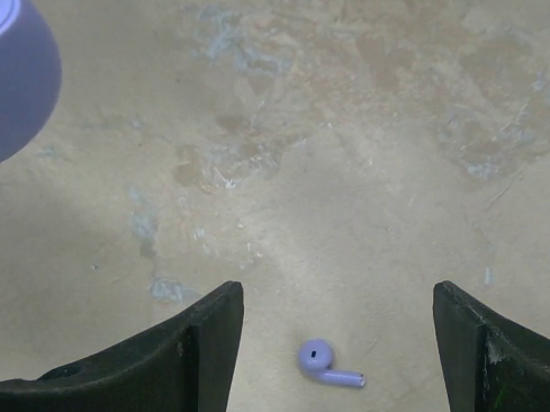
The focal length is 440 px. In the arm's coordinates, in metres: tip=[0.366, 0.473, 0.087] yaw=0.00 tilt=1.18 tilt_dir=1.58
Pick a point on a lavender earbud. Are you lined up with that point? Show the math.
Lavender earbud: at (315, 351)
Going straight down, the gripper lands at: (343, 316)
Offset right in the image ≈ -0.013 m
Offset up in the image ≈ -0.017 m
Image right, in the arm's axes = (cos(yaw), sin(yaw)) = (cos(0.00), sin(0.00)) = (1.000, 0.000)
Image up, in the arm's axes = (-sin(yaw), cos(yaw)) = (0.000, 1.000)
Move = offset right × image right + offset up × image up = -0.013 × (1.000, 0.000) + (-0.017) × (0.000, 1.000) = (-0.013, -0.017) m
New position = tip + move = (0.366, 0.473) + (-0.013, -0.017) = (0.353, 0.456) m
Distance to move = √((-0.013)² + (-0.017)²) = 0.021 m
Lined up (within 0.02 m)? 0.021 ≥ 0.02, so no
